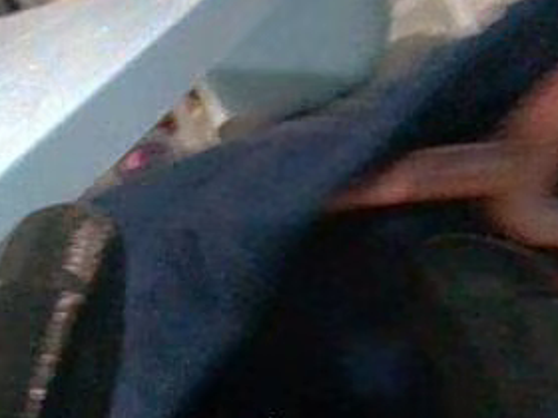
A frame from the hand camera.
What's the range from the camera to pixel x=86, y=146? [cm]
It's roughly 46.2 cm from the lens.

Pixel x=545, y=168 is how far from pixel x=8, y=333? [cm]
I get 6.5 cm.

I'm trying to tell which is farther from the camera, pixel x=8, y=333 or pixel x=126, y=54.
It's pixel x=126, y=54.

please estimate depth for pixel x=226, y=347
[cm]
Pixel x=226, y=347 sits about 11.3 cm away.

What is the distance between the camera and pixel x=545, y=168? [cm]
Approximately 10.0 cm.

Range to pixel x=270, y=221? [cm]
10.6 cm, roughly.

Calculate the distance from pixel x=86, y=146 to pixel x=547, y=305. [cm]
Looks like 41.0 cm.

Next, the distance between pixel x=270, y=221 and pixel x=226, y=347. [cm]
Close to 2.0 cm.

